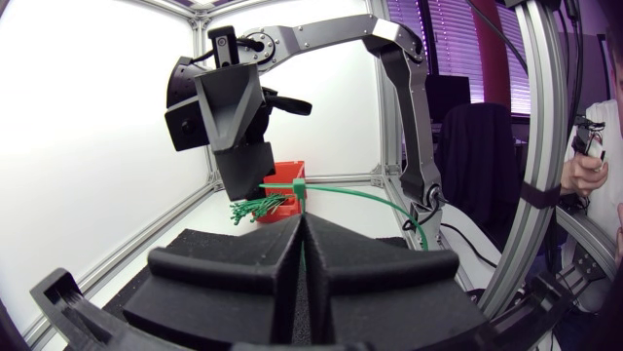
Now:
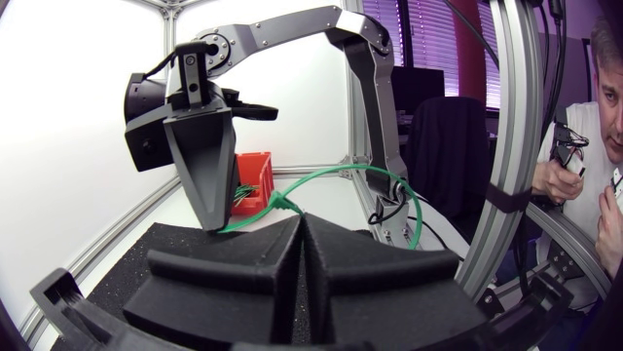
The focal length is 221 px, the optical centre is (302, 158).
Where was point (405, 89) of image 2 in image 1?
[432, 97]
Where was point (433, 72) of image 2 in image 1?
[459, 79]
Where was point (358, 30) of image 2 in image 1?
[393, 38]
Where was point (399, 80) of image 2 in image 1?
[429, 88]
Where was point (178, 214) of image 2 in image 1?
[211, 220]
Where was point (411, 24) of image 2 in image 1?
[434, 31]
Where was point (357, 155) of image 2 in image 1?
[389, 164]
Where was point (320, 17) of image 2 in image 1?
[358, 24]
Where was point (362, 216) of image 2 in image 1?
[395, 224]
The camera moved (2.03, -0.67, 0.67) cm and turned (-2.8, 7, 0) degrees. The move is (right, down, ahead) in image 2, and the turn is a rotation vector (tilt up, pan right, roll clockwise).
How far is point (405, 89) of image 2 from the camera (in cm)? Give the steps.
In image 1: (432, 97)
Lens distortion: too large to triangulate
Estimated depth: about 165.2 cm
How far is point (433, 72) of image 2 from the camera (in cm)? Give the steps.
In image 1: (459, 79)
Lens distortion: too large to triangulate
Estimated depth: about 157.1 cm
